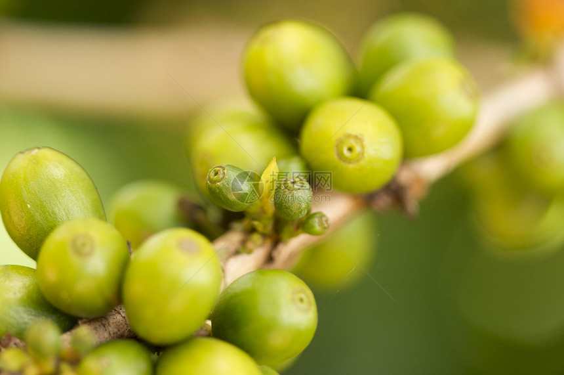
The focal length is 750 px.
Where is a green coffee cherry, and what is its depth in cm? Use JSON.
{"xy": [171, 286], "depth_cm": 8.7}
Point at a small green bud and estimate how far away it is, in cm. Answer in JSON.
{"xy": [232, 187], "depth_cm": 9.6}
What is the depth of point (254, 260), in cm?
11.5
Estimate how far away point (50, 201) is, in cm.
10.5
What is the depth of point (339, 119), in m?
0.116
